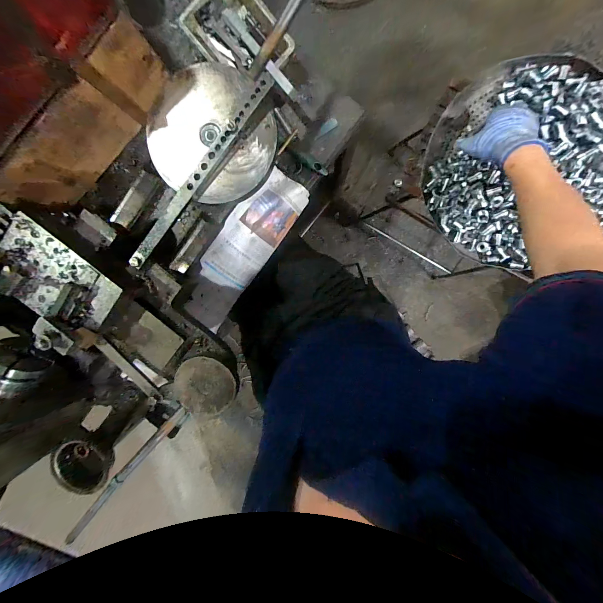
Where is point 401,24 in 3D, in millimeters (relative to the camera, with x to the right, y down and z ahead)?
(394, -1092, 1087)

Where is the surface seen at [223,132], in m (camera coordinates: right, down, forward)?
(-0.111, -0.241, 0.394)

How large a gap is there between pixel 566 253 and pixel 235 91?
473mm

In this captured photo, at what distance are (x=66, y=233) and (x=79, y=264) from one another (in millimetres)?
60

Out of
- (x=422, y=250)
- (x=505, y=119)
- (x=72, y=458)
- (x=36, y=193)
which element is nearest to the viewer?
(x=505, y=119)

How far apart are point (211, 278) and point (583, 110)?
71.9 cm

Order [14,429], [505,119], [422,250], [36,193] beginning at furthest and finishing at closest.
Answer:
[422,250] > [36,193] > [505,119] > [14,429]

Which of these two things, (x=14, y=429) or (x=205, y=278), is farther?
(x=205, y=278)

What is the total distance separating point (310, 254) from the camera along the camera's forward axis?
60.0cm

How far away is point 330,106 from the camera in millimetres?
516

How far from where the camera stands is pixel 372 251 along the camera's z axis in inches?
49.08

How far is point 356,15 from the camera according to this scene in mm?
1048

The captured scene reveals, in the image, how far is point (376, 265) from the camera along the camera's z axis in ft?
4.059

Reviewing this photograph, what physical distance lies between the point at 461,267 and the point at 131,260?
105.7 cm

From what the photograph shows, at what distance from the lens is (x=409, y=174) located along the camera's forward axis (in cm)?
59.5

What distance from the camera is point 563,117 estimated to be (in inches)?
18.74

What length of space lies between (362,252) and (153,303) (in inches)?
38.99

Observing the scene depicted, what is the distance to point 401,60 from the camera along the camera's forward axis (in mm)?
1141

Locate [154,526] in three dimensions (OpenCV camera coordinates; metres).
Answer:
(-0.764, 1.170, 1.434)

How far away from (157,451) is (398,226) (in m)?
1.616

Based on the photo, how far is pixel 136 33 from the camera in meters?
0.404

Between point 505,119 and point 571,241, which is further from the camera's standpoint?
point 505,119

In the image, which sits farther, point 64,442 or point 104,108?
point 64,442
